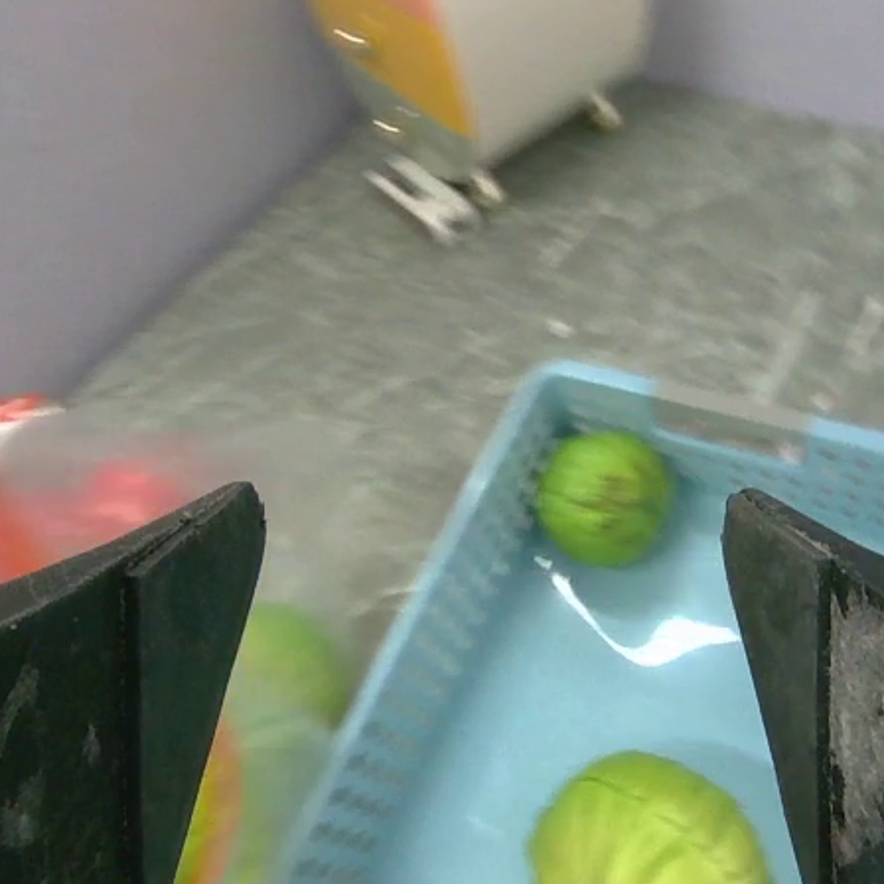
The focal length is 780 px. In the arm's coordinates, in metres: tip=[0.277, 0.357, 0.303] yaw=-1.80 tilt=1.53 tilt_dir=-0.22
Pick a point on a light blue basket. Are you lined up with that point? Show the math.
Light blue basket: at (527, 665)
Spot straight below the gripper: (633, 757)
Offset right in the picture ≈ -0.059 m
Offset up in the picture ≈ 0.063 m
Picture right, in the arm's axes = (cos(yaw), sin(yaw)) = (cos(-1.80), sin(-1.80)) = (-0.227, -0.974)
Picture up, in the arm's axes = (-sin(yaw), cos(yaw)) = (0.974, -0.227)
Move = offset right × picture right + offset up × picture up = -0.059 × (-0.227, -0.974) + 0.063 × (0.974, -0.227) = (0.075, 0.043) m
Target = tip + move = (0.277, 0.357) + (0.075, 0.043) = (0.352, 0.400) m
Length of the move = √(0.075² + 0.043²) = 0.086 m
Lined up (within 0.02 m)? 0.086 ≥ 0.02, so no
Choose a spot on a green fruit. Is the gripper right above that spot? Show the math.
Green fruit: at (640, 819)
Spot straight below the gripper: (633, 757)
Offset right in the picture ≈ 0.003 m
Offset up in the picture ≈ -0.026 m
Picture right, in the arm's axes = (cos(yaw), sin(yaw)) = (cos(-1.80), sin(-1.80)) = (-0.227, -0.974)
Picture up, in the arm's axes = (-sin(yaw), cos(yaw)) = (0.974, -0.227)
Move = offset right × picture right + offset up × picture up = 0.003 × (-0.227, -0.974) + (-0.026) × (0.974, -0.227) = (-0.026, 0.003) m
Target = tip + move = (0.277, 0.357) + (-0.026, 0.003) = (0.251, 0.360) m
Length of the move = √((-0.026)² + 0.003²) = 0.026 m
Lined up (within 0.02 m)? 0.026 ≥ 0.02, so no
